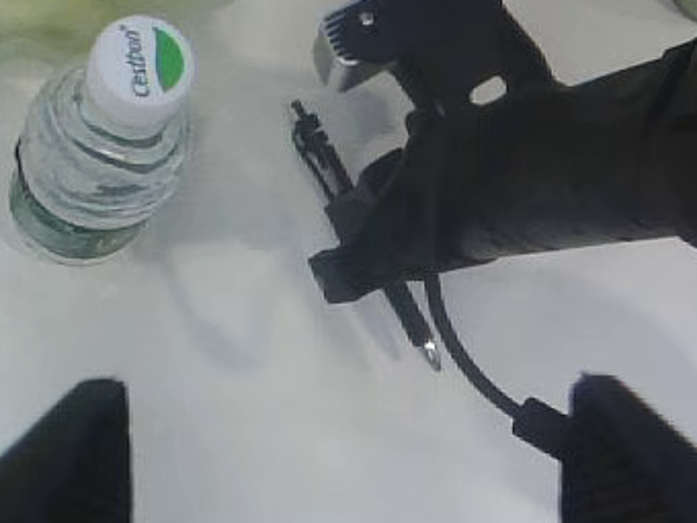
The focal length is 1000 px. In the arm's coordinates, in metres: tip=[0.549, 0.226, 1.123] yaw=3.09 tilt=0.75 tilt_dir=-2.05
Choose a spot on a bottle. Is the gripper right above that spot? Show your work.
Bottle: at (105, 140)
Going straight down, the gripper lands at: (41, 477)
Error right in the picture ≈ -0.004 m
Error up in the picture ≈ 0.105 m
Picture right, in the arm's axes = (cos(yaw), sin(yaw)) = (cos(3.09), sin(3.09)) = (-0.999, 0.052)
Picture up, in the arm's axes = (-sin(yaw), cos(yaw)) = (-0.052, -0.999)
Move = error right × picture right + error up × picture up = -0.004 × (-0.999, 0.052) + 0.105 × (-0.052, -0.999) = (-0.001, -0.105) m
New position = tip + move = (0.549, 0.226) + (-0.001, -0.105) = (0.548, 0.121) m
Distance to move = √((-0.001)² + (-0.105)²) = 0.105 m
Lined up (within 0.02 m)? 0.105 ≥ 0.02, so no
